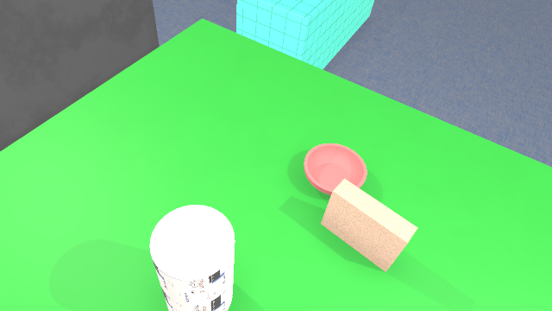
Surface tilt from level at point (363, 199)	0°
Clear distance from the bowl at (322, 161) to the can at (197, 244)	14.9 cm
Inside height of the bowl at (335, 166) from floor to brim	2.0 cm
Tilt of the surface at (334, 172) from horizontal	0°
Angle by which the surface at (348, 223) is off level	90°
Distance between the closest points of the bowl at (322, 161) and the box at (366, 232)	1.2 cm
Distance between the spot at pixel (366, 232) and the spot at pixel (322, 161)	13.5 cm
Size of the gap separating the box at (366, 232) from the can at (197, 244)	12.8 cm
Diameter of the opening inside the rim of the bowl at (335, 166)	7.3 cm
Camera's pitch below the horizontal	49°
